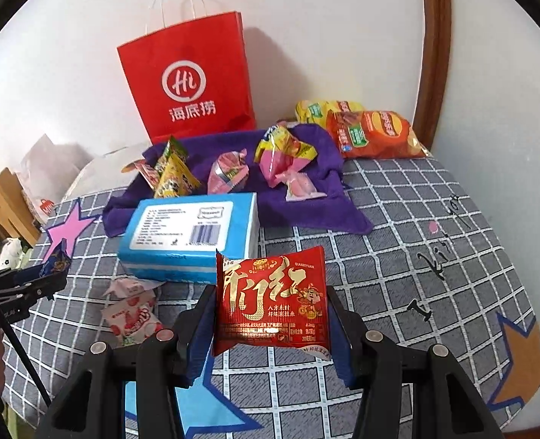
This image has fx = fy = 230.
**The checked bed at pixel (398, 238) is how far from the red packet at pixel (271, 301) in mm? Digits only.**
236

**Depth difference? the checked bed at pixel (398, 238) vs. the surface at (364, 313). Use mm. Digits only.**
55

**Between the red packet at pixel (271, 301) and the purple towel at pixel (303, 204), which is further from where the shot was taken?**
purple towel

**From the camera, how far is the surface at (449, 170) in mm? Digits only.**
485

**How far from the camera would you say the surface at (195, 49) is in mm? Digits only.**
309

**What depth does the camera see the surface at (268, 430) at in mm? Digits only.**
140

**How far is the surface at (264, 204) from where the picture was taken in mm? Digits only.**
281

**What's the z-distance of the surface at (439, 259) from the camera in mm? Digits only.**
237

